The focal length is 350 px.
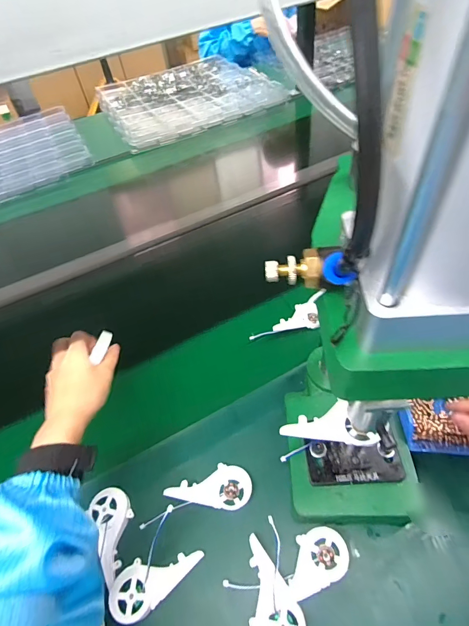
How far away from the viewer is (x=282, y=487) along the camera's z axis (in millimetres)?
400

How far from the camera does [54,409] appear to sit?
1.152 feet

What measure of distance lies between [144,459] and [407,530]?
1.012 ft

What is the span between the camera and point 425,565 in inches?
13.71

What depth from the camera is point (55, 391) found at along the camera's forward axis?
36.7cm

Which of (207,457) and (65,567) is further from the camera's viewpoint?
(207,457)

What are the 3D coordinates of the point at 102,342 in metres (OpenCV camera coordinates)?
(-0.150, 0.033, 0.399)

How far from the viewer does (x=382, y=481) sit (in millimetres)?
350

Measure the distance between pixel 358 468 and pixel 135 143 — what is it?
0.982 m

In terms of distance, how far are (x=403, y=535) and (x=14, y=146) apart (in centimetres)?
131.3

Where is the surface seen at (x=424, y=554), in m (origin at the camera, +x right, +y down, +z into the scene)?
(0.190, 0.241, 0.353)

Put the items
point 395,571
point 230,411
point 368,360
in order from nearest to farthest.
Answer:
point 368,360 → point 395,571 → point 230,411

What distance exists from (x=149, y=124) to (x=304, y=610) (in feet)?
3.701

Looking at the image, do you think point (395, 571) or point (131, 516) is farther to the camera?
point (131, 516)

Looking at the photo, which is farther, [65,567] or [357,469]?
[357,469]

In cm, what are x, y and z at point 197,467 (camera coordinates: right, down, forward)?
(-4.5, 18.6, 42.6)

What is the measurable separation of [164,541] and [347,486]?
0.202 meters

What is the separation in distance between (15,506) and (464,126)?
0.340 meters

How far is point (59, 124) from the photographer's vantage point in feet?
3.599

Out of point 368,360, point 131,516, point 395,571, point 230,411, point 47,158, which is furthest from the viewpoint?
point 47,158

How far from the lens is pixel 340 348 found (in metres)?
0.168

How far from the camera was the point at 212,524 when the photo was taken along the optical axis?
1.261ft

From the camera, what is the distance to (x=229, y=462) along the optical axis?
1.374ft
